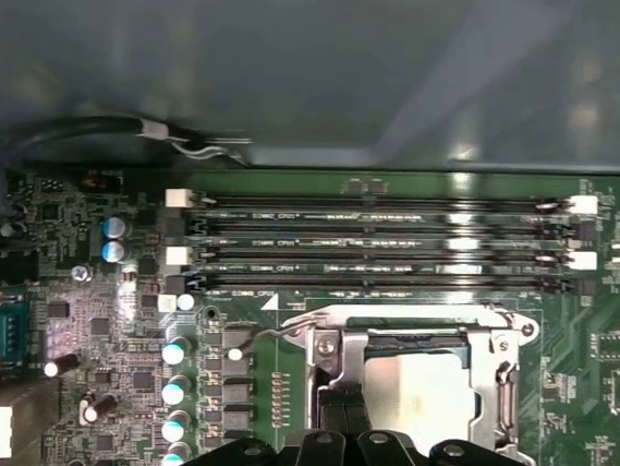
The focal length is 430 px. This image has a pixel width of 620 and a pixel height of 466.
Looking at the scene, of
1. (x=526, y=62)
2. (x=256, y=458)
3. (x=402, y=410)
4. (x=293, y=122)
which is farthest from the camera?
(x=402, y=410)

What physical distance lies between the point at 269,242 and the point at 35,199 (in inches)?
3.63

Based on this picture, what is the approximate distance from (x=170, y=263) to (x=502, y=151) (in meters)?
0.119

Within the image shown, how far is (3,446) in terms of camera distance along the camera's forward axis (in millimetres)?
138

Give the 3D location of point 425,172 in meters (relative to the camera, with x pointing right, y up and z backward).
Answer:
(0.046, 0.024, -0.171)

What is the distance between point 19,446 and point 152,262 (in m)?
0.074

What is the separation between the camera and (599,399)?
174mm

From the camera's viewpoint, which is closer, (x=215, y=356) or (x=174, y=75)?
(x=174, y=75)

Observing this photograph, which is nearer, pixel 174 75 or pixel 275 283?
pixel 174 75

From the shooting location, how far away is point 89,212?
0.550ft

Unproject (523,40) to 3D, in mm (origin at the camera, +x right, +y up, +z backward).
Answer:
(34, 30, -67)

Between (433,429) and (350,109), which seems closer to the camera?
(350,109)

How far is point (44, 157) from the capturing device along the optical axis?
13.4 centimetres

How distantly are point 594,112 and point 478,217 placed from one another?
74mm

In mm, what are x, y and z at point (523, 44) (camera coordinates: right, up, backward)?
(34, 30, -68)

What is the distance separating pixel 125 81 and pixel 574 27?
0.083 m

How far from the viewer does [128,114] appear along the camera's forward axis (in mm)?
114

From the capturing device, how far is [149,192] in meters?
0.168

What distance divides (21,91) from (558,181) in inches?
7.16

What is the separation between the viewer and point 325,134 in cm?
13.3

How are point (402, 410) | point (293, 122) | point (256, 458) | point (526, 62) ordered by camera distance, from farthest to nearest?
1. point (402, 410)
2. point (293, 122)
3. point (256, 458)
4. point (526, 62)

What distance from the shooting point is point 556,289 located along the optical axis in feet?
0.527

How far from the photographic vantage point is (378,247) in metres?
0.169
